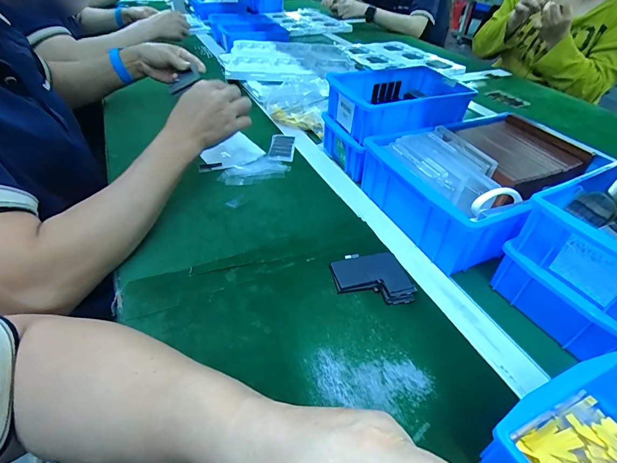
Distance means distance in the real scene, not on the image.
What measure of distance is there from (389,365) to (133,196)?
31.5 centimetres

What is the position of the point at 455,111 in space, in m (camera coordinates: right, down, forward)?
(0.228, -0.187, 0.522)

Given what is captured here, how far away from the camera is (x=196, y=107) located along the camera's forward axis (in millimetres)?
430

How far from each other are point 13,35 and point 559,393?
727 millimetres

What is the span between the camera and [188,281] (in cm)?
35.7

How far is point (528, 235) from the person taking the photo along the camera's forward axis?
320mm

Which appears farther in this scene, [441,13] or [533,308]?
[441,13]

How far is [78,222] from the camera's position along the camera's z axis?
1.079ft

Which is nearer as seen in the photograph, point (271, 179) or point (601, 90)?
point (271, 179)

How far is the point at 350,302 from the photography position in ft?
1.154

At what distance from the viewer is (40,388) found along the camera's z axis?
0.696ft

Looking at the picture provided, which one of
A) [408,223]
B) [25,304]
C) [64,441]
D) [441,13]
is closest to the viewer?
[64,441]

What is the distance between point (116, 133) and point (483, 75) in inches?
40.68

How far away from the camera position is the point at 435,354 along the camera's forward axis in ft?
1.053

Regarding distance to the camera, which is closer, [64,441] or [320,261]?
[64,441]

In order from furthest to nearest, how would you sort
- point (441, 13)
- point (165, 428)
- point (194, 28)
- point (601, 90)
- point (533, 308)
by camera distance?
1. point (441, 13)
2. point (194, 28)
3. point (601, 90)
4. point (533, 308)
5. point (165, 428)

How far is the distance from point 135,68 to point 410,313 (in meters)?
0.684

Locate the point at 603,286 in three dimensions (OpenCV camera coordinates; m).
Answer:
(0.243, 0.045, 0.277)

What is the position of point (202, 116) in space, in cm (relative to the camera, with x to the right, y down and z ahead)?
(-13.7, -14.8, 43.4)

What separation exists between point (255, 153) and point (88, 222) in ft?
0.995

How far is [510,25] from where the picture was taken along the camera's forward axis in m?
1.048

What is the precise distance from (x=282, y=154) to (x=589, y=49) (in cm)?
106.7

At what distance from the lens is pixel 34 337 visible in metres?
0.238
